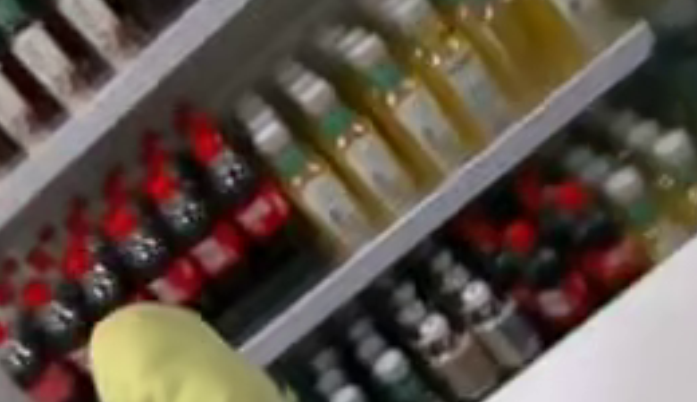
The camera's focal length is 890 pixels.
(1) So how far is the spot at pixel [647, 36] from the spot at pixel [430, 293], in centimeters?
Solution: Around 41.2 centimeters.
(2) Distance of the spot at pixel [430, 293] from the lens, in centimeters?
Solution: The depth is 126.6 centimeters.
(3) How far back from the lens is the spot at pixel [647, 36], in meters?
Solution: Approximately 1.118 meters.
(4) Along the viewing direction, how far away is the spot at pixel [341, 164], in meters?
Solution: About 1.111 meters.
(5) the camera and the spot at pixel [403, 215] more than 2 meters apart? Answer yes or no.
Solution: No.
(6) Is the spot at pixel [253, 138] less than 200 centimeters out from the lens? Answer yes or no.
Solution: Yes.
